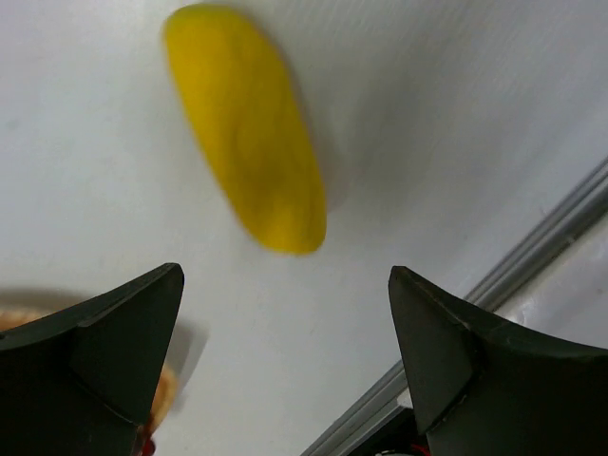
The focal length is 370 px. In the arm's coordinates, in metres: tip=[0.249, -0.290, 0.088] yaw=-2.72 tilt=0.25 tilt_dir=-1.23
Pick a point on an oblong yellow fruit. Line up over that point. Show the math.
Oblong yellow fruit: pixel (231, 75)
Where the gripper would land: (284, 221)
Offset right in the image ~ -0.021 m
Offset up in the image ~ 0.064 m
Image right, in the arm's axes = (cos(yaw), sin(yaw)) = (cos(-2.72), sin(-2.72)) = (-0.912, -0.409)
Image up, in the arm's axes = (-sin(yaw), cos(yaw)) = (0.409, -0.912)
Move = offset right * image right + offset up * image up = -0.021 * (-0.912, -0.409) + 0.064 * (0.409, -0.912) = (0.045, -0.050) m
Goal = tip + move = (0.249, -0.290) + (0.045, -0.050) = (0.294, -0.340) m
Distance to move = sqrt(0.045**2 + (-0.050)**2) = 0.067 m
Lined up already (within 0.02 m)? 0.067 >= 0.02, so no
